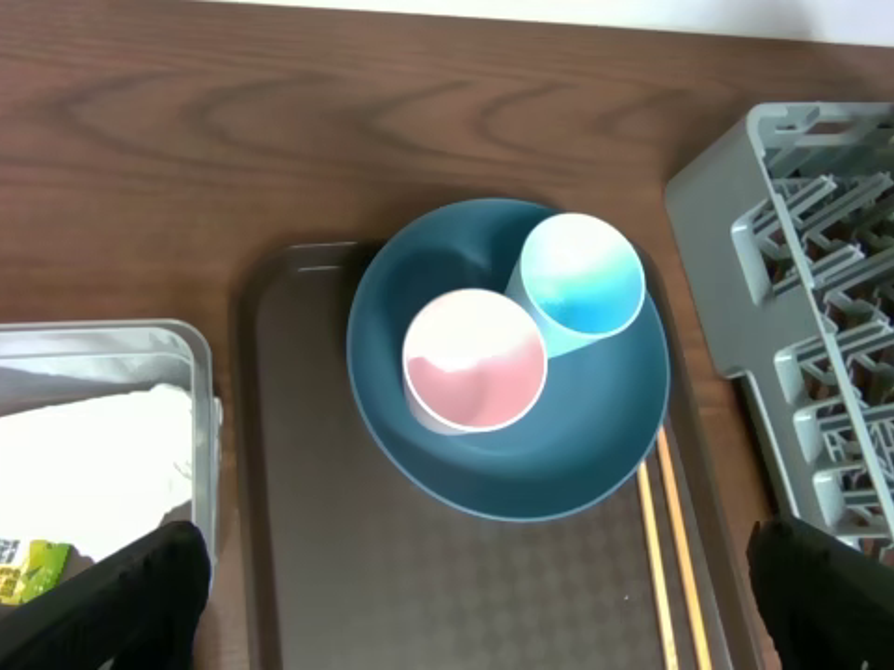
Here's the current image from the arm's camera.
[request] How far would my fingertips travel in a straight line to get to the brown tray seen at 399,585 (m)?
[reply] Distance is 0.29 metres.
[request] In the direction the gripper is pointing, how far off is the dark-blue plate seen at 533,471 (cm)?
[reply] The dark-blue plate seen at 533,471 is 24 centimetres ahead.
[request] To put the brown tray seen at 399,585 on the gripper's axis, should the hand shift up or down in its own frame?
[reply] In the gripper frame, the vertical direction toward the brown tray seen at 399,585 is down.
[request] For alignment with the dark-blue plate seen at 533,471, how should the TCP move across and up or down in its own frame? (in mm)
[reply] It's 33 millimetres to the right and 174 millimetres down in the gripper's frame.
